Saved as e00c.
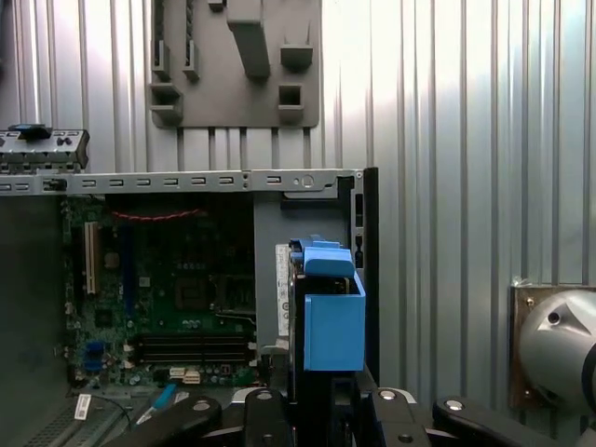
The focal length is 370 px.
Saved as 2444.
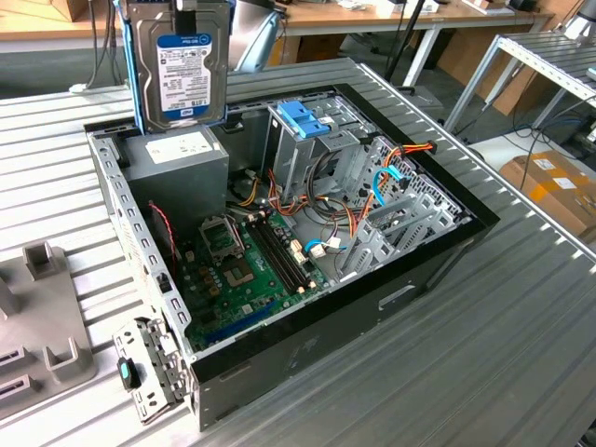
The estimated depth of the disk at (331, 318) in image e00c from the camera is 11.5 cm.
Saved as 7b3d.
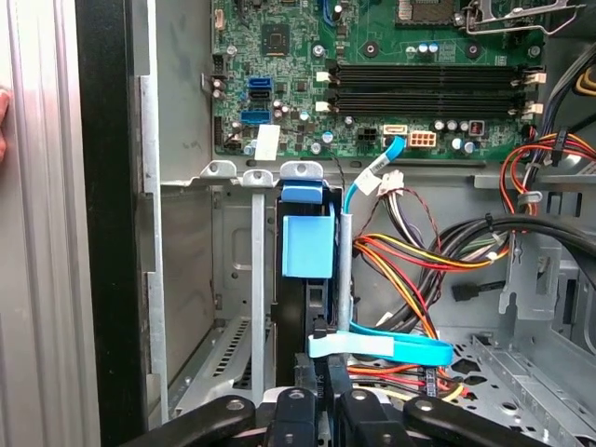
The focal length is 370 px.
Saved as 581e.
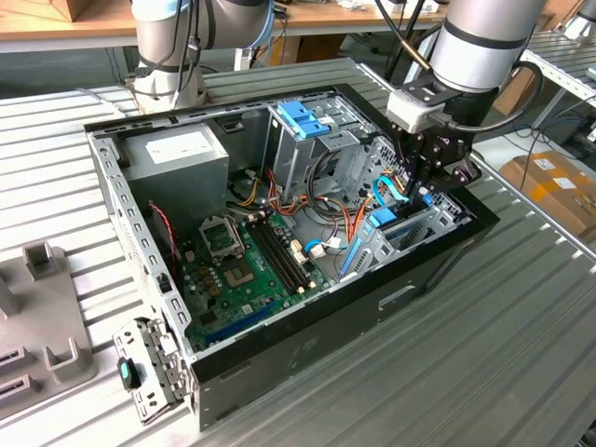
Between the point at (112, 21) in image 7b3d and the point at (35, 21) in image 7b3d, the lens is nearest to the point at (112, 21) in image 7b3d.
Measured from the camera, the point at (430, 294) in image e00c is 47.1 cm away.
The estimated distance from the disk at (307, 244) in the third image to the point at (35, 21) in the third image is 31.7 cm.
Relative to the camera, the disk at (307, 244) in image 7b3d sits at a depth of 15.3 cm.
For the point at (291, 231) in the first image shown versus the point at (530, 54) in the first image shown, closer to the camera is the point at (291, 231) in the first image shown.
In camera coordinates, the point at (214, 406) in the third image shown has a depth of 9.7 cm.
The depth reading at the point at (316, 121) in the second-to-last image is 28.0 cm.
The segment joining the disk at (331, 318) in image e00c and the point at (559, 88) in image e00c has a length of 51.9 cm.
